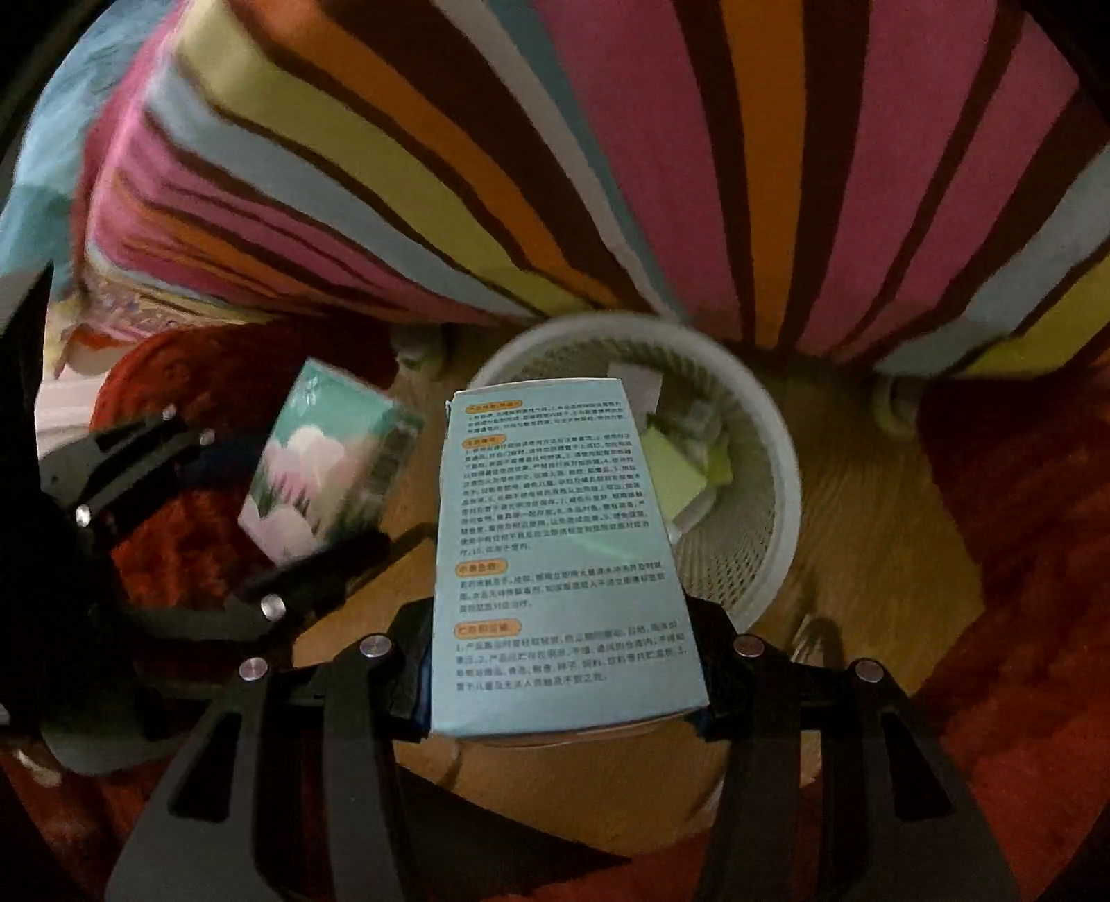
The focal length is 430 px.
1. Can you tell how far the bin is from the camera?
22.7 cm
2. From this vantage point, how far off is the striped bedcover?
7.8 cm
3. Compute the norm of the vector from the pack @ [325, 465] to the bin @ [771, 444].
22.5 cm
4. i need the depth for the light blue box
8.9 cm
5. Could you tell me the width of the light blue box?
5.1 cm
